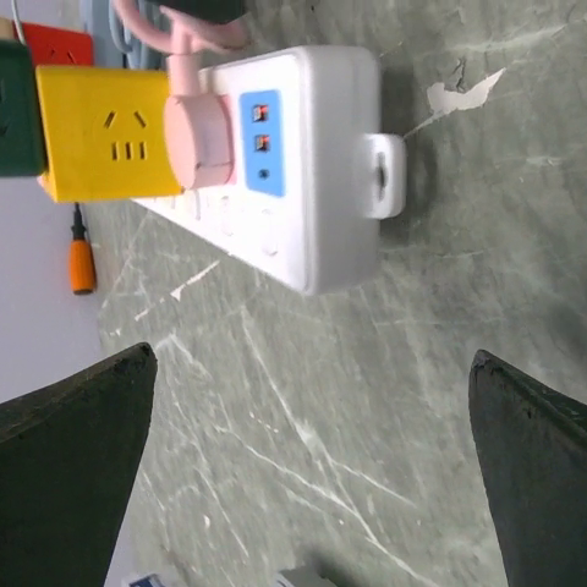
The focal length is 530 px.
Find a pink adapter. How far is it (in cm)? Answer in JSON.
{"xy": [196, 119], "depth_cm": 19.3}
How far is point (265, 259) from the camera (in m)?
0.192
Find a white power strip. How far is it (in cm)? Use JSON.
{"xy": [294, 214], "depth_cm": 17.0}
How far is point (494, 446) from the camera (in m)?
0.123
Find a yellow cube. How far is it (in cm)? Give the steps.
Pixel: (103, 103)
Edge pixels: (105, 68), (111, 198)
Apparent size = √((111 - 105)² + (198 - 68)²) = 130 px
True size ≈ 5.8 cm
Depth = focal length · true size / apparent size = 530 · 5.8 / 130 = 23.6 cm
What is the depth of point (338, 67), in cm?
15.6
